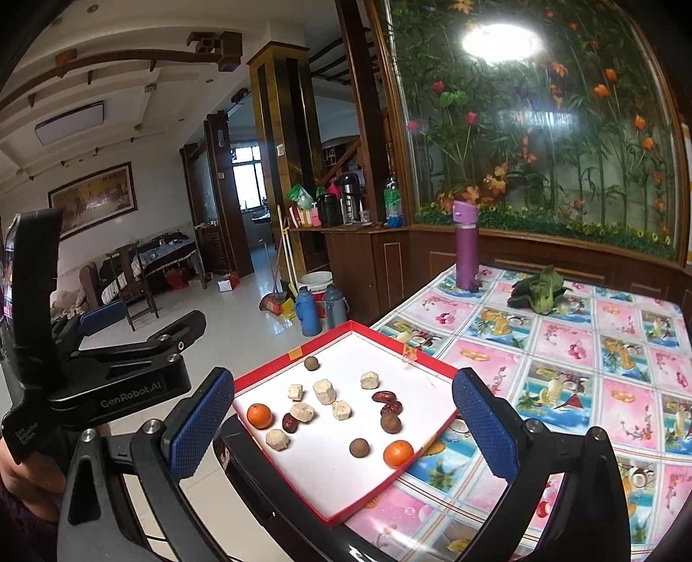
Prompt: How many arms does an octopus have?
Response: Eight.

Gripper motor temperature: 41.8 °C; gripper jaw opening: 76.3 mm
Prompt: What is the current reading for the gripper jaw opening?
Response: The gripper jaw opening reads 76.3 mm.

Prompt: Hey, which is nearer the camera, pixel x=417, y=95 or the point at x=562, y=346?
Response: Pretty sure it's the point at x=562, y=346.

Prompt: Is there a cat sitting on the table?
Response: No.

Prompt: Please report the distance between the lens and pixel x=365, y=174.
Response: 158.6 cm or so.

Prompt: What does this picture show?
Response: A red-edged tray holding orange fruits and small brown and pale items sits at the corner of a table with a colorful patterned cover, with gripper jaws on either side and a room behind.

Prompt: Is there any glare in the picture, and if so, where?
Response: Yes, on the glass panel at the top.

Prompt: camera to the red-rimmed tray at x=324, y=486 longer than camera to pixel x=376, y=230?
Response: no

